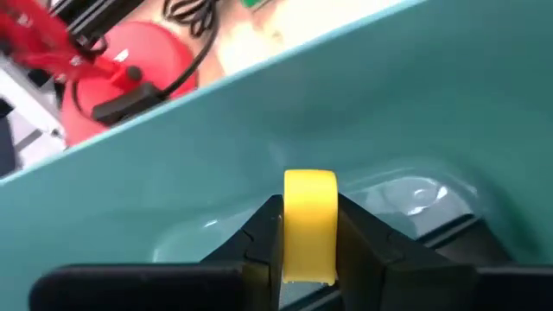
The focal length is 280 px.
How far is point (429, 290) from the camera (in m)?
0.04
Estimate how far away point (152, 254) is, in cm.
19.8
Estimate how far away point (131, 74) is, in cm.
22.2
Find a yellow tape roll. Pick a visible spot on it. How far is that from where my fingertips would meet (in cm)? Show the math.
Where the fingertips would meet: pixel (304, 205), depth ≈ 10.9 cm
Yellow tape roll: pixel (310, 219), depth ≈ 9.0 cm
Forward = object depth - fingertip depth = 9.0 - 10.9 = -1.9 cm
Right of the fingertips ≈ 0.0 cm
Down from the fingertips ≈ 0.2 cm
Straight-line distance = √(forward² + right² + down²) = √((-1.9)² + 0.0² + 0.2²) = 1.9 cm
